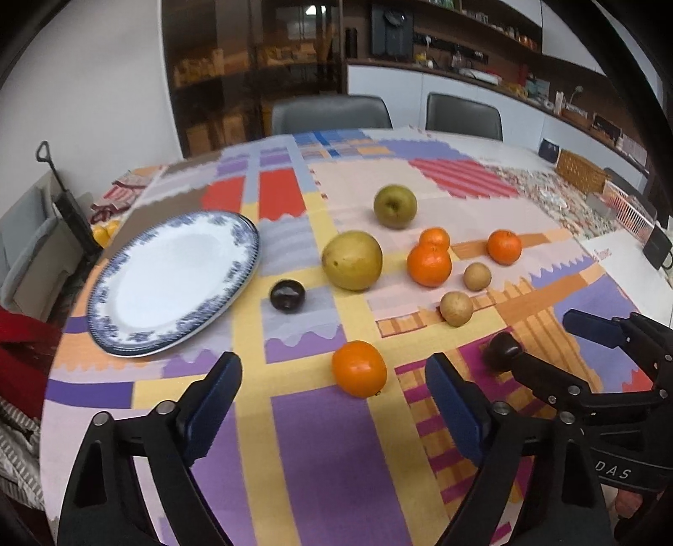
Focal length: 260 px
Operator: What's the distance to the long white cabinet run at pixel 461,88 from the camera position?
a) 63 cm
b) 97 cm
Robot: b
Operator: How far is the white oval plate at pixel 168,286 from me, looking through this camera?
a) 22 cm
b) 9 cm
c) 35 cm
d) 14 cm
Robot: a
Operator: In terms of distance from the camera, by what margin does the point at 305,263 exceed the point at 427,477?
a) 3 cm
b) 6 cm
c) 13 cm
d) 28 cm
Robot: c
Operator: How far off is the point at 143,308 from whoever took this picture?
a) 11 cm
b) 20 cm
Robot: b
